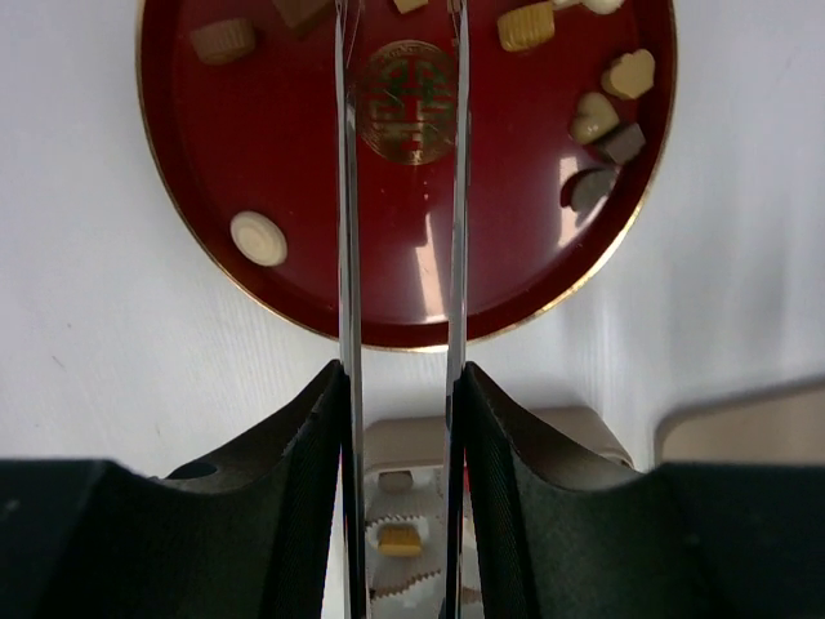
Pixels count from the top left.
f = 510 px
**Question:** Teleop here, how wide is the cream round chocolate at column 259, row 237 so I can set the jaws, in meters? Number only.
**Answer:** 0.027

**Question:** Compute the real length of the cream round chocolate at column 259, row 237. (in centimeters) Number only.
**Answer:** 3.9

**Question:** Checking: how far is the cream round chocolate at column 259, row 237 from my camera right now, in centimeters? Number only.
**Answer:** 31.2

